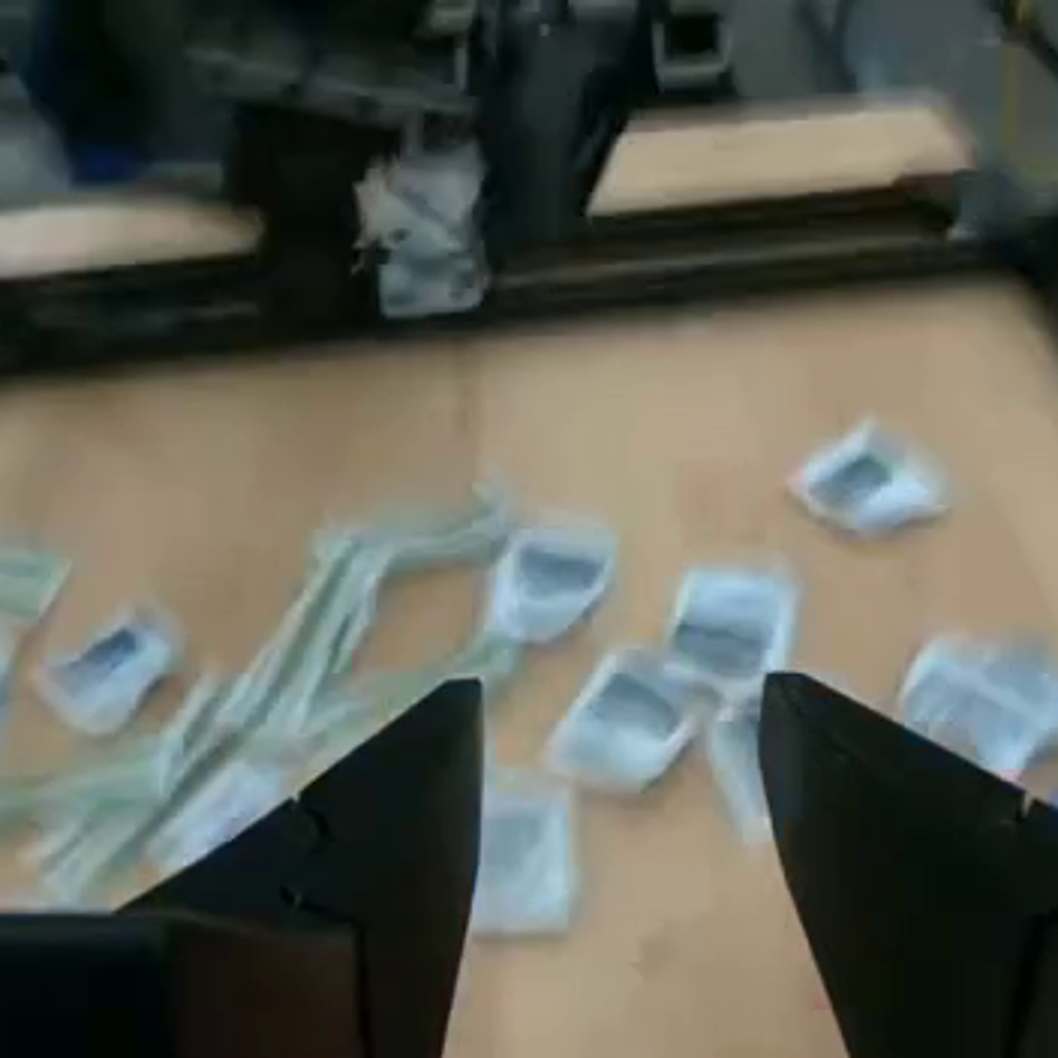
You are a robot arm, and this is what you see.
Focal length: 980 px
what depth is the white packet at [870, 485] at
~0.416 m.
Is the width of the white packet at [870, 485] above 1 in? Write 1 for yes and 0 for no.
1
